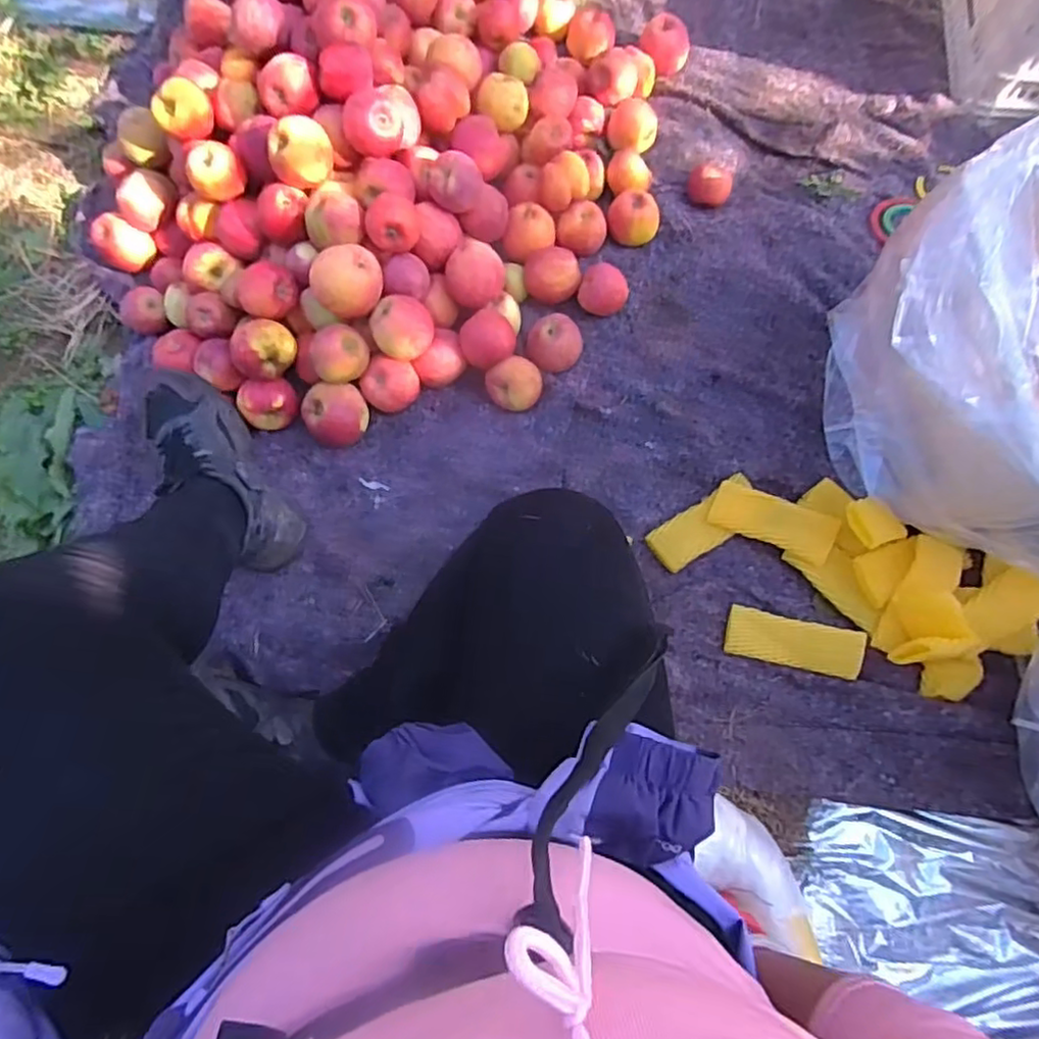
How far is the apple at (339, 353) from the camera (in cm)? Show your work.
Edge pixels: (307, 353), (370, 353)
Real size ≈ 8.1 cm
Apparent size = 370 - 307 = 63 px
Focal length ≈ 670 px
Distance = focal length * real size / apparent size = 670 * 8.1 / 63 = 86.1 cm
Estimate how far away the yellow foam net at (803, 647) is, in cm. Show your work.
Edge pixels: (725, 627), (864, 658)
Real size ≈ 17.3 cm
Apparent size = sqrt((864 - 725)^2 + (658 - 627)^2) = 142 px
Distance = focal length * real size / apparent size = 670 * 17.3 / 142 = 81.6 cm
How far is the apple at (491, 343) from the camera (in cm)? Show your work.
Edge pixels: (462, 354), (511, 323)
Real size ≈ 7.7 cm
Apparent size = sqrt((511 - 462)^2 + (354 - 323)^2) = 58 px
Distance = focal length * real size / apparent size = 670 * 7.7 / 58 = 88.9 cm
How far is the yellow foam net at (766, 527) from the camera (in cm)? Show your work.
Edge pixels: (714, 496), (833, 547)
Real size ≈ 16.2 cm
Apparent size = sqrt((833 - 714)^2 + (547 - 496)^2) = 129 px
Distance = focal length * real size / apparent size = 670 * 16.2 / 129 = 84.1 cm
